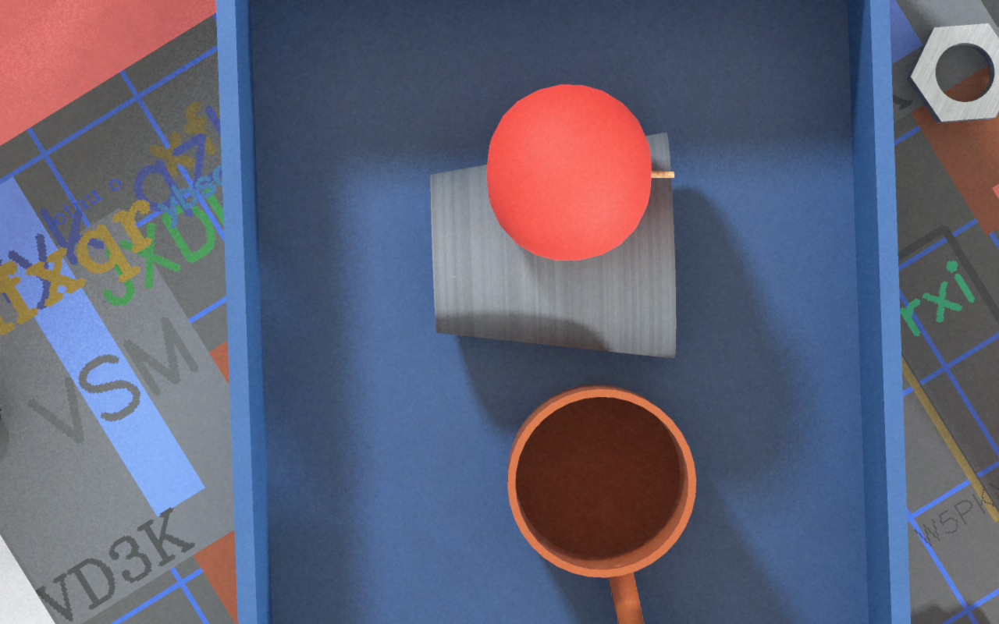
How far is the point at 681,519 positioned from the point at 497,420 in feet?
0.398

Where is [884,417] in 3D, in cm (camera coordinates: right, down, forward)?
(14.9, 4.1, 179.9)

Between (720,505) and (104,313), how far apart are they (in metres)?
0.266

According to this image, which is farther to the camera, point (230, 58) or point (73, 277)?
point (73, 277)

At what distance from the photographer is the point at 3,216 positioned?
6.296 ft

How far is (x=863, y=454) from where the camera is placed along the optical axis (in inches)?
75.28

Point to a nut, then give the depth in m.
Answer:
[927,73], 1.898 m

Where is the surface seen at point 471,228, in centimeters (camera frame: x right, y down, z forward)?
(-1.1, -3.3, 183.8)

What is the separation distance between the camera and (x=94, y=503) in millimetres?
1920

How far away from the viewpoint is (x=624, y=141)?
1.778 m

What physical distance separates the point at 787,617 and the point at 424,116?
255mm

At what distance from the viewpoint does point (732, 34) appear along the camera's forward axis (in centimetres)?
191.5

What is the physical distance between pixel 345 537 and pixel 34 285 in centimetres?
16.5

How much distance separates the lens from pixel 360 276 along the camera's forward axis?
6.286 ft

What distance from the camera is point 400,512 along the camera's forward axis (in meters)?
1.917

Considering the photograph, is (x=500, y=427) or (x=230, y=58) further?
(x=500, y=427)

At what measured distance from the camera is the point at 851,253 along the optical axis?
1916 millimetres
